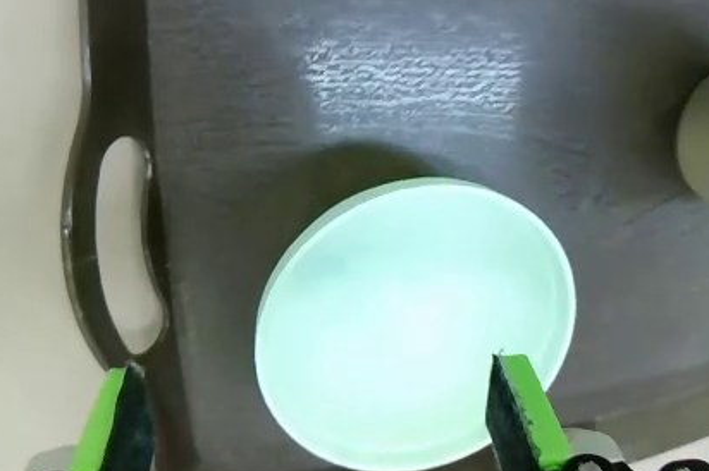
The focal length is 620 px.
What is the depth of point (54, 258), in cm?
22.8
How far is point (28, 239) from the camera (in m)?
0.223
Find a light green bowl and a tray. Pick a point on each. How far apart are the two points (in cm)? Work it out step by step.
Light green bowl: at (427, 275), depth ~ 21.3 cm
Tray: at (324, 18), depth ~ 22.2 cm
Difference in the image plane ~ 10.0 cm
Depth difference = 22.2 - 21.3 = 0.9 cm
Total distance = sqrt(difference in the image plane**2 + depth difference**2) = sqrt(10.0**2 + 0.9**2) = 10.0 cm
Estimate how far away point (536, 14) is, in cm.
23.7
